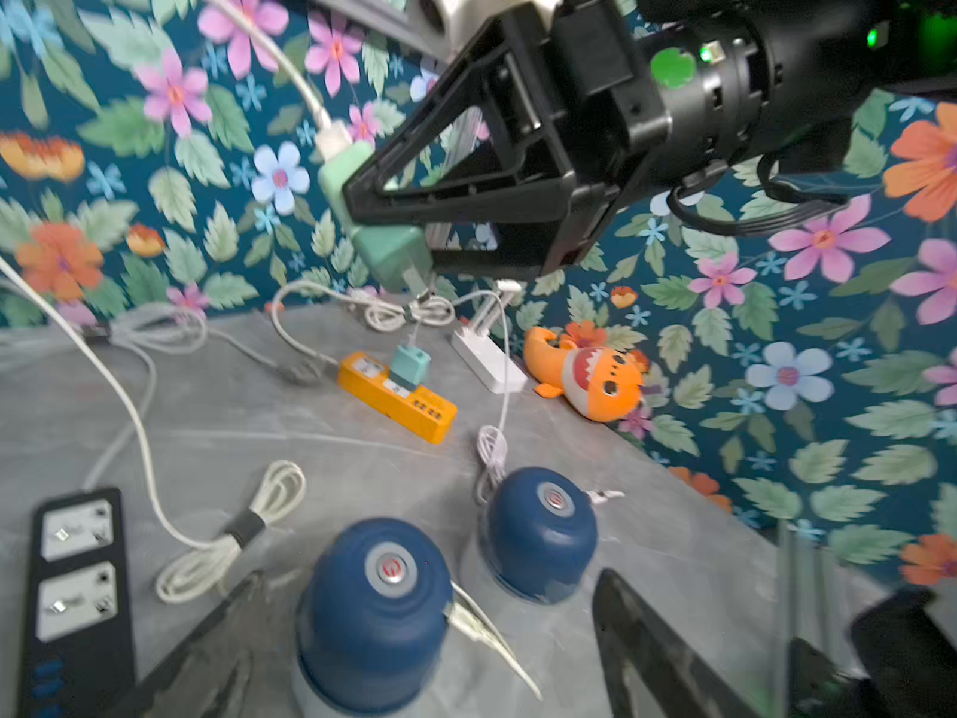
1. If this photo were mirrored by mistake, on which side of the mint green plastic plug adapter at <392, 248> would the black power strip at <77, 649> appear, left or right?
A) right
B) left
A) right
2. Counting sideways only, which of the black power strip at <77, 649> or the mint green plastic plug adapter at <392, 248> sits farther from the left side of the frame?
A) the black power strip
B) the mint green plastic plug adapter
B) the mint green plastic plug adapter
